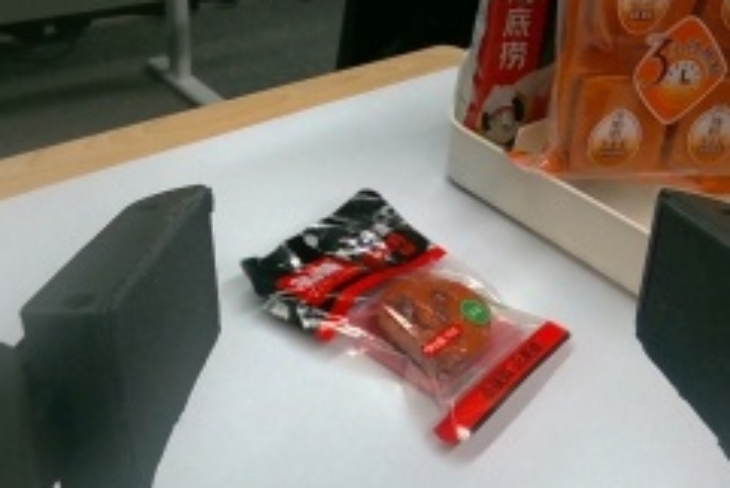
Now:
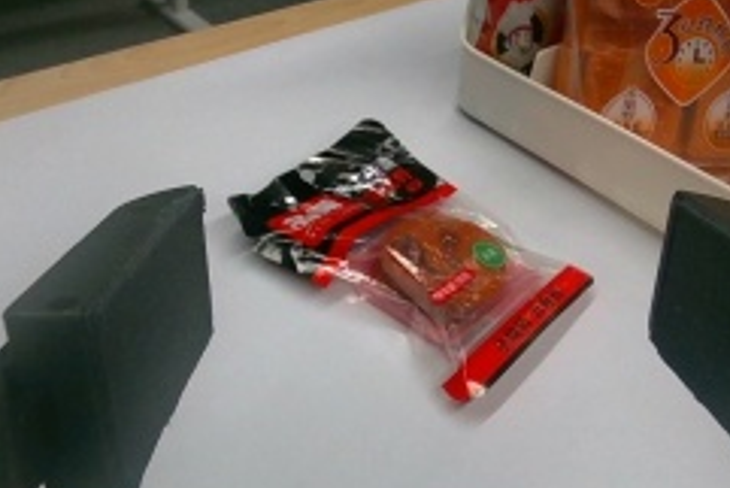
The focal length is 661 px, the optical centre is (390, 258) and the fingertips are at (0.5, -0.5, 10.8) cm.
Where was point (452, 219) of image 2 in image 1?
[442, 280]
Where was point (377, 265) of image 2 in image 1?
[374, 321]
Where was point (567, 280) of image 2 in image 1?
[546, 334]
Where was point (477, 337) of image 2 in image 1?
[464, 387]
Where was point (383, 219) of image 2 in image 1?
[379, 280]
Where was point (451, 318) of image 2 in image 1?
[441, 369]
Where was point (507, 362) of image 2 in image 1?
[492, 408]
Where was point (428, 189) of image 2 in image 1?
[420, 252]
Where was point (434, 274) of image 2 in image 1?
[426, 329]
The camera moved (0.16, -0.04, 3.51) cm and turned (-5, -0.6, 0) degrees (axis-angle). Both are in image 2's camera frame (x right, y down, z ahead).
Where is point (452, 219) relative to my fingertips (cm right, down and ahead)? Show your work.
Same point in image 1: (442, 280)
Lens distortion: small
With the camera's turn undone = (442, 280) rotated by (5, 0.6, 0) degrees = (449, 222)
Shift in x = 449 − 452 = -3 px, too small to triangulate
Depth ≈ 32.8 cm
Right of the camera = (x − centre x) × depth / focal length = (452 − 390) × 32.8 / 661 = 3.1 cm
Down from the camera = (y − centre y) × depth / focal length = (219 − 258) × 32.8 / 661 = -1.9 cm
Offset = (right, down, depth) − fingertips = (3.1, -1.9, 32.8) − (0.5, -0.5, 10.8) = (2.6, -1.4, 22.0) cm
Is that point where the fingertips would close? no
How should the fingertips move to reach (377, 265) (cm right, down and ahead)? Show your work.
Same point in image 1: (374, 321)
Lens distortion: small
With the camera's turn undone = (374, 321) rotated by (5, 0.6, 0) degrees = (381, 263)
Shift in x = 381 − 377 = 4 px, too small to triangulate
Depth ≈ 30.4 cm
Right of the camera = (x − centre x) × depth / focal length = (377 − 390) × 30.4 / 661 = -0.6 cm
Down from the camera = (y − centre y) × depth / focal length = (265 − 258) × 30.4 / 661 = 0.3 cm
Offset = (right, down, depth) − fingertips = (-0.6, 0.3, 30.4) − (0.5, -0.5, 10.8) = (-1.1, 0.8, 19.6) cm
Is that point where the fingertips would close? no
